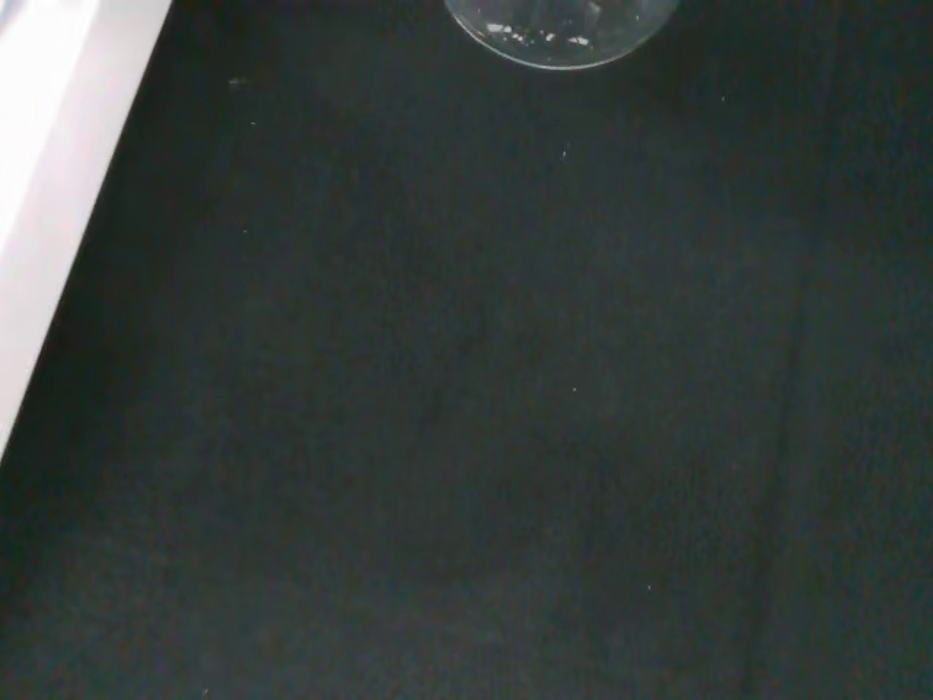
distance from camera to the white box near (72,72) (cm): 21
